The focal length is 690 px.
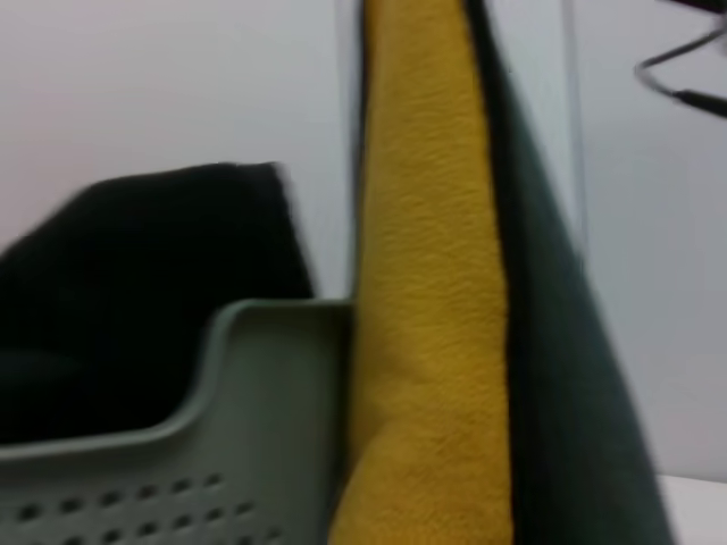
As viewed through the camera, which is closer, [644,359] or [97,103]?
[97,103]

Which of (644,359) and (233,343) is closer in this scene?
(233,343)

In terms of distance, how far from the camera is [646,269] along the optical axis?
84.9 cm

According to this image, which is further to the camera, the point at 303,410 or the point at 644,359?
the point at 644,359

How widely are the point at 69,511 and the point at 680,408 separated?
842mm

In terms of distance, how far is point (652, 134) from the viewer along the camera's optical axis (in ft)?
2.745

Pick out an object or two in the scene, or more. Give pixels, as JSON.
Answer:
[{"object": "towel", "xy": [442, 317]}]

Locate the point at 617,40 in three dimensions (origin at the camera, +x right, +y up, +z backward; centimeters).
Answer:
(31.9, 28.8, -85.4)

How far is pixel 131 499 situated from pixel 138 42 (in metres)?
0.368

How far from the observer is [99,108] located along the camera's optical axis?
44.9 cm

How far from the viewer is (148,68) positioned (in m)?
0.474

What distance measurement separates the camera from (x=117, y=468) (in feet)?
0.599

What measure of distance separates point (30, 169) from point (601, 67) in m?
0.695

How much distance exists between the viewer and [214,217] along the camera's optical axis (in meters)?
0.195

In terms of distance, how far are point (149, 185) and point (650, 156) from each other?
77.3cm

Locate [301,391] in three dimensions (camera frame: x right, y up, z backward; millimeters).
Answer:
(-17, -37, -222)

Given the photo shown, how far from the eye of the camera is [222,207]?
0.635 ft

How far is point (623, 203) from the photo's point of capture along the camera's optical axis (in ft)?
2.806
